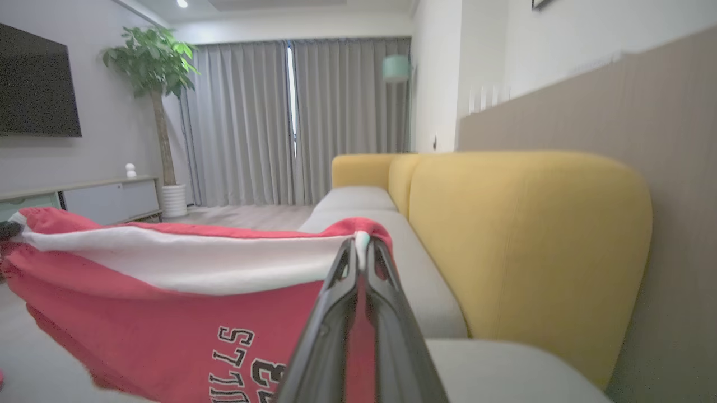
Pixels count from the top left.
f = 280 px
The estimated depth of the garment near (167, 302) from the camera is 0.15 m.
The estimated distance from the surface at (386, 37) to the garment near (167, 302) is 3.88 m.
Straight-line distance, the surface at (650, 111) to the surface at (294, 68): 3.63 m.
